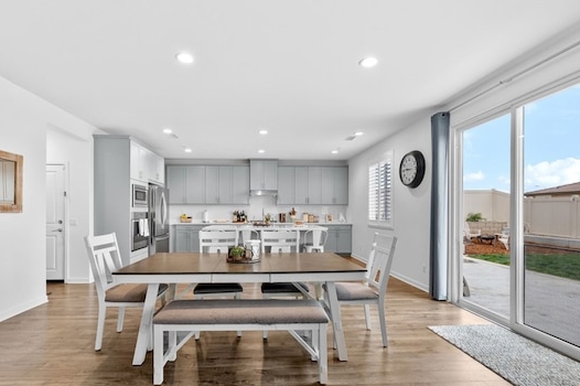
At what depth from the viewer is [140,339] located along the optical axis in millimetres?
2215

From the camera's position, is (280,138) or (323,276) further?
(280,138)

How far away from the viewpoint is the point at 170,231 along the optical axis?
733 centimetres

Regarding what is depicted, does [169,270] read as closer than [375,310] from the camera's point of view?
Yes

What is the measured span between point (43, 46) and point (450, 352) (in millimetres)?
4120

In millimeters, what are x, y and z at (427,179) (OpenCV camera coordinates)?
(1882, -179, 4524)

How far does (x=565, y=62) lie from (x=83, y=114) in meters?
5.26

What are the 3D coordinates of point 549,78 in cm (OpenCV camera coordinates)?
(213, -93, 282)

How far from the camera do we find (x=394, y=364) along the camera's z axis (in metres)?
2.33

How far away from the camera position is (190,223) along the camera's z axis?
7438 mm

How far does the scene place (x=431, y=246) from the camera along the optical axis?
13.6 ft

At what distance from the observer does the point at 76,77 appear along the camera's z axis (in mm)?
3090

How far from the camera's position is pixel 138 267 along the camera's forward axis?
87.8 inches

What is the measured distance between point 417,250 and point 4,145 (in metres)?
5.30

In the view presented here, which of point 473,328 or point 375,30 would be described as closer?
point 375,30

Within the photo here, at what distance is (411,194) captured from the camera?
16.2 feet

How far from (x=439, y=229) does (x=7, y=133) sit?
16.5 feet

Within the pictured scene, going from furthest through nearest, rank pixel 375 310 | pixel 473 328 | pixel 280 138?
1. pixel 280 138
2. pixel 375 310
3. pixel 473 328

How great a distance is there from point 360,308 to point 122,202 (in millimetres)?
3960

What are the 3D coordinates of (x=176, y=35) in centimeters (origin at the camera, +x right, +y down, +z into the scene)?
(-87, -119, 242)

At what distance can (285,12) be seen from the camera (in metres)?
2.18

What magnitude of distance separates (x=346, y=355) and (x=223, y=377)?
0.95m

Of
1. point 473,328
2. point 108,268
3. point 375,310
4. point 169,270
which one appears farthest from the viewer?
point 375,310
